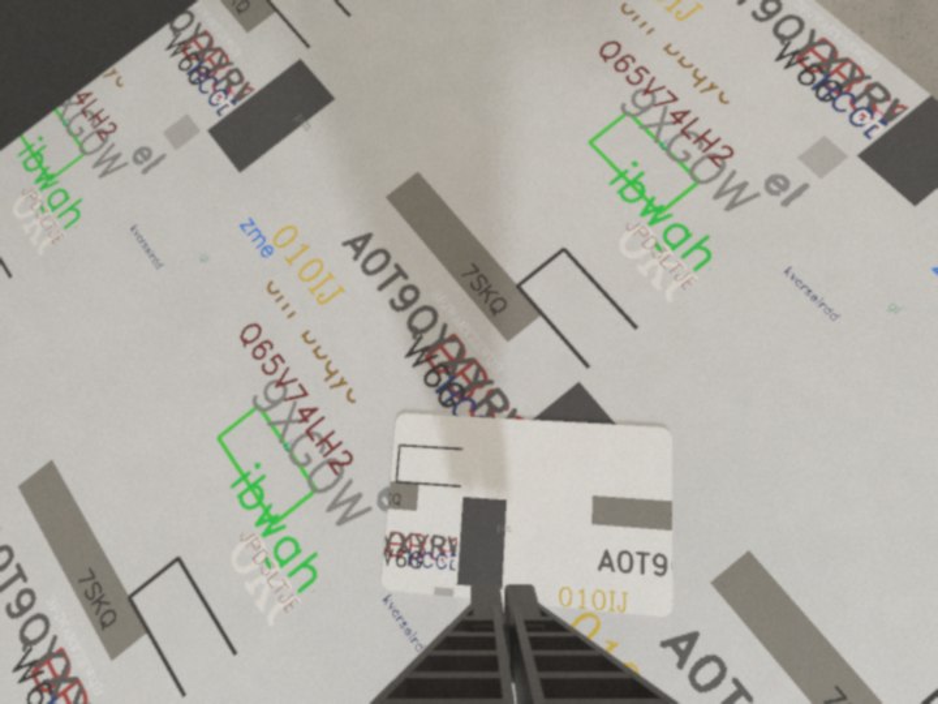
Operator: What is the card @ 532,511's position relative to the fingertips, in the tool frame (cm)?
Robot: right 1.0, then up 1.9, then forward 2.4
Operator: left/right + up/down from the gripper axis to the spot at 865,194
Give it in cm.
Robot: right 11.7, then up 11.8
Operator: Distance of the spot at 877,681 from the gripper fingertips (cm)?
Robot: 10.4
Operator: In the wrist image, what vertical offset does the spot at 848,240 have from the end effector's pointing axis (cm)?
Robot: up 10.3
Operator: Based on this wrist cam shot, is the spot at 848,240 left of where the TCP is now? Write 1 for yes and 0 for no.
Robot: 0
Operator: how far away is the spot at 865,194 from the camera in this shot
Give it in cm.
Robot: 18.7
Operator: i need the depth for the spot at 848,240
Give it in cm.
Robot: 18.5
